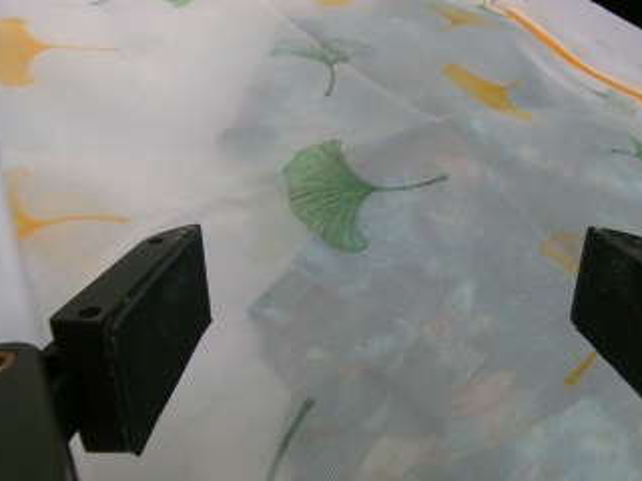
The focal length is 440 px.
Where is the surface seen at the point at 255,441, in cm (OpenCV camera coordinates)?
(-1.8, 5.7, 12.4)

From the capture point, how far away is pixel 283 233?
16.7 cm

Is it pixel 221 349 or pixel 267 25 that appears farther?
pixel 267 25

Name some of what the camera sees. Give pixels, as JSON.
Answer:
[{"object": "mesh", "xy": [374, 301]}]

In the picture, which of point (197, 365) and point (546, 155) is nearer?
point (197, 365)

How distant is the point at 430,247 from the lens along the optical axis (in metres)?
0.158

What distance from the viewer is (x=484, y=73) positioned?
25.3cm

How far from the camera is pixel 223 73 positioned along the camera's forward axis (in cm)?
23.4

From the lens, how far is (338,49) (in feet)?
0.792

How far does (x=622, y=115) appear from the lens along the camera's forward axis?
0.978 feet

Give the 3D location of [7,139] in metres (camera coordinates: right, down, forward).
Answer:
(-0.130, -0.042, 0.188)

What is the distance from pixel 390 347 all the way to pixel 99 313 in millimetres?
94

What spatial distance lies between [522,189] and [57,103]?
21.2 cm

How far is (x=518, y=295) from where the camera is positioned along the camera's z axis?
0.481 ft

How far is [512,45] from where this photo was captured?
1.021 ft

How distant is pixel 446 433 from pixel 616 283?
67 millimetres

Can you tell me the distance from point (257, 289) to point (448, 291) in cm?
6.6

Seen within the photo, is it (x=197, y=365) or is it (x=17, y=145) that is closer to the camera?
(x=197, y=365)
